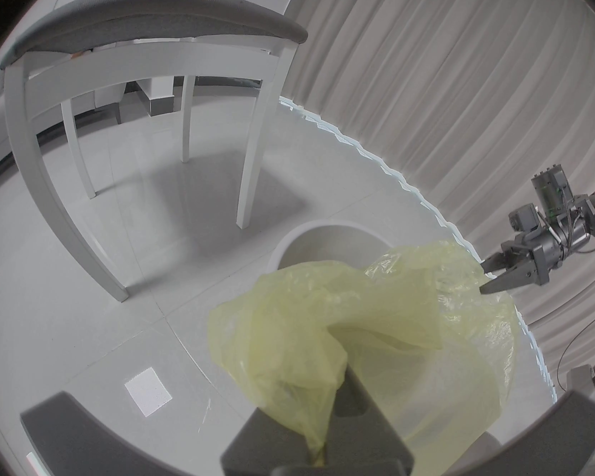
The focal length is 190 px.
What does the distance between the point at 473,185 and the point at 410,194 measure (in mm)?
442

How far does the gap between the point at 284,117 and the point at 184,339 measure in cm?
144.2

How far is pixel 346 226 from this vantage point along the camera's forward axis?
0.257 metres

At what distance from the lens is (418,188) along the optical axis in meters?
1.160

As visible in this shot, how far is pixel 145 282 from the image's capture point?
322mm

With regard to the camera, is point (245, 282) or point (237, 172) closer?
point (245, 282)

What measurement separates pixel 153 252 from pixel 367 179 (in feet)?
3.398

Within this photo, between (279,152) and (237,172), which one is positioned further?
(279,152)

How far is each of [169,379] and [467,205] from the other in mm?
1610

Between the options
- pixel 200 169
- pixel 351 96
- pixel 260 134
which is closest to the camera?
pixel 260 134

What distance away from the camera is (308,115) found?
1.488m

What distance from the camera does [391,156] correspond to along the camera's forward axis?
1.203 m

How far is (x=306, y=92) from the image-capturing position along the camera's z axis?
1.417 metres

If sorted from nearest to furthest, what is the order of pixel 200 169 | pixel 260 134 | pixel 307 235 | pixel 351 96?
pixel 307 235 → pixel 260 134 → pixel 200 169 → pixel 351 96

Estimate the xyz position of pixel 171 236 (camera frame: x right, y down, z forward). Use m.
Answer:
(-0.310, -0.006, 0.407)

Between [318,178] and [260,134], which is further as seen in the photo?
[318,178]

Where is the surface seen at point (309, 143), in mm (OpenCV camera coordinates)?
(69, -573, 1051)

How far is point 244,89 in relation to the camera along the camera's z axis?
5.125 feet

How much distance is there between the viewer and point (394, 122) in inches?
42.82

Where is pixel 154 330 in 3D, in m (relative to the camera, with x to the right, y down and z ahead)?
(-0.275, 0.169, 0.276)

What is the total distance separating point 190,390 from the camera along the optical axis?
0.235 m

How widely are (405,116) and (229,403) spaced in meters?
1.638

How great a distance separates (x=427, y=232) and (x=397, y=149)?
0.663m
